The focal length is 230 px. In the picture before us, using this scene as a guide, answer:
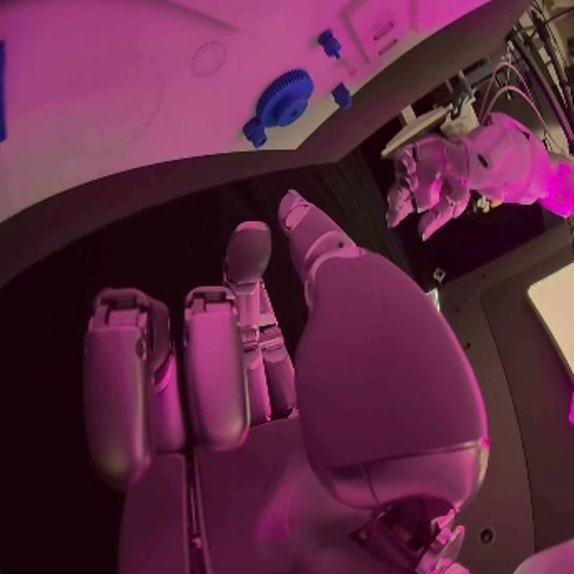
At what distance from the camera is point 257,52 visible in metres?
0.125

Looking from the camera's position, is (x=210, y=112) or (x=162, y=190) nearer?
(x=210, y=112)

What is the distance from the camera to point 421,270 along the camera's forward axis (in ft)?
8.739

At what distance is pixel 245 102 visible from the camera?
171 mm

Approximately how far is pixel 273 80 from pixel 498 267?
10.463 ft

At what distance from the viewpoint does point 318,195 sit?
1268mm

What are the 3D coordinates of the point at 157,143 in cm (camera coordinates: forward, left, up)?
(14.6, 10.2, 8.7)

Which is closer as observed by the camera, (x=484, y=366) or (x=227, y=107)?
(x=227, y=107)

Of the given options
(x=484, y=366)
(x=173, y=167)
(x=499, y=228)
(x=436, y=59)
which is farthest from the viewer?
(x=499, y=228)

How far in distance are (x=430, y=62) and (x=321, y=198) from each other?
103.1 centimetres

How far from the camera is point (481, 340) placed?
1.570 metres

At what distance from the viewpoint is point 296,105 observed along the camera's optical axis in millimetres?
186

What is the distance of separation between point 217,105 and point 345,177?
5.841ft

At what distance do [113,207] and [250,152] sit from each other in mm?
181

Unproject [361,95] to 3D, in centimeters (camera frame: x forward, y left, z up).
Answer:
(29.8, -11.5, 24.7)

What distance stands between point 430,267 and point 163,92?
327.0 centimetres

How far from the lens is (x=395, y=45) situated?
0.587 ft

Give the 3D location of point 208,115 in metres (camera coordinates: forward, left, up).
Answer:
(0.158, 0.066, 0.111)

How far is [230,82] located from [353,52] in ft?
0.445

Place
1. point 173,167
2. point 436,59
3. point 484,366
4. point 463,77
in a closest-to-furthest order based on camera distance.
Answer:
point 173,167 < point 436,59 < point 463,77 < point 484,366

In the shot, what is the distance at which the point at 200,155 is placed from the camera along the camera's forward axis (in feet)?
0.671

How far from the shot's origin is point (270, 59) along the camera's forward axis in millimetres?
138
